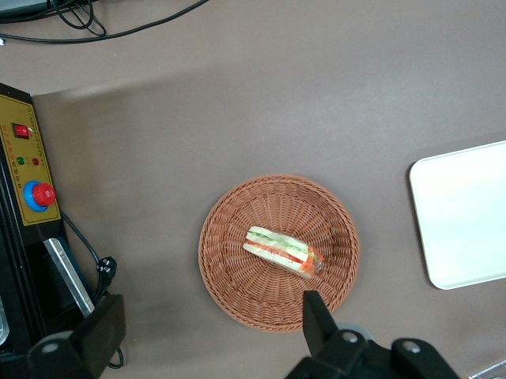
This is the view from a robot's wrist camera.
Question: Ignoring left and right, is the cream tray at (466, 213) up or down from the basket at (249, 296) in the picture?
Answer: Up

Question: Is the sandwich narrow enough to fit between fingers that open to 3 centimetres? True or false?
Answer: False

Question: Direction check: does moving the sandwich to the cream tray at (466, 213) mean going left or right in the image?
Answer: Right

